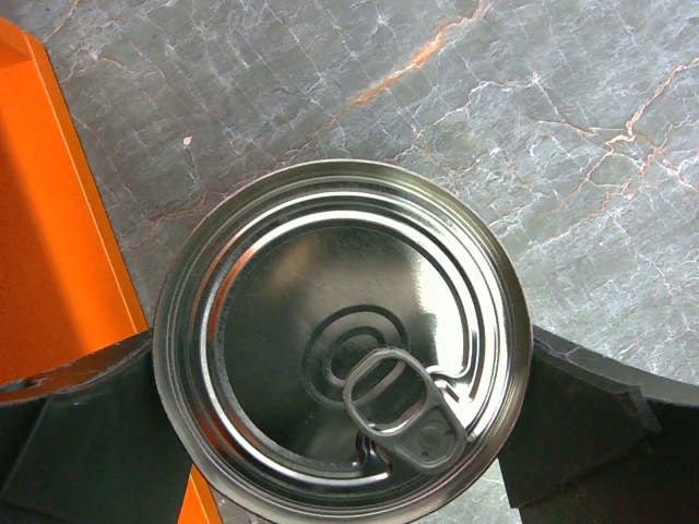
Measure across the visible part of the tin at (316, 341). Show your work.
True size ≈ 8.4 cm
Opposite edges: (154, 341), (531, 341)
Size in the image = 531 - 154 = 377 px
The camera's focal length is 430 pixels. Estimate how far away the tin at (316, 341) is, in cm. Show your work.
Distance = focal length × true size / size in the image = 430 × 8.4 / 377 = 9.6 cm
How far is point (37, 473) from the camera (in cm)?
6.4
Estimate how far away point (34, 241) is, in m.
0.195
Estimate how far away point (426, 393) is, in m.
0.091
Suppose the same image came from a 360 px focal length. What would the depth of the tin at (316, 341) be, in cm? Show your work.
Distance = focal length × true size / size in the image = 360 × 8.4 / 377 = 8.0 cm
